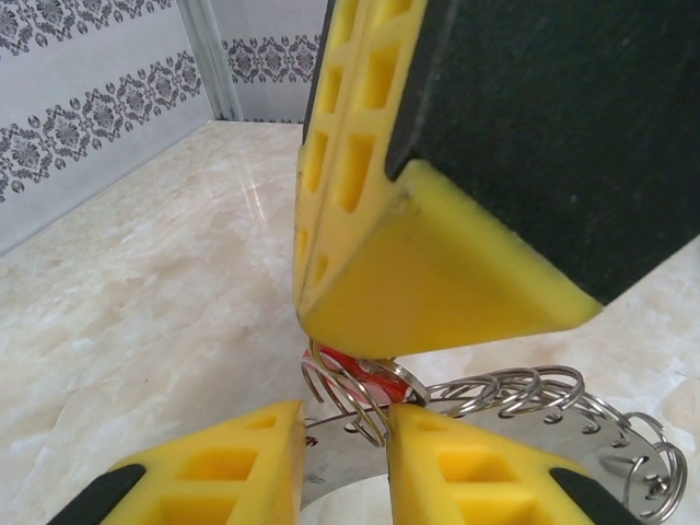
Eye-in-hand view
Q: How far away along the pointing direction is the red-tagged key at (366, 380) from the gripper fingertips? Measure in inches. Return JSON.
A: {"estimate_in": 0.4}
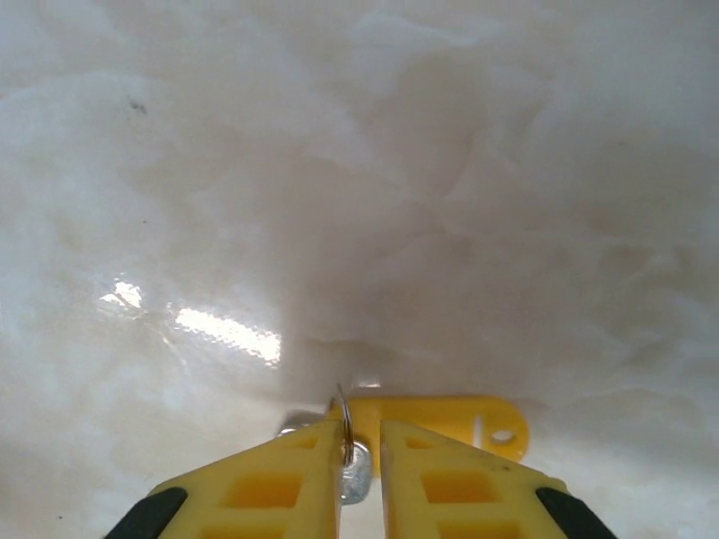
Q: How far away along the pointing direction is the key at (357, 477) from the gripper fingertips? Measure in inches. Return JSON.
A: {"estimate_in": 0.3}
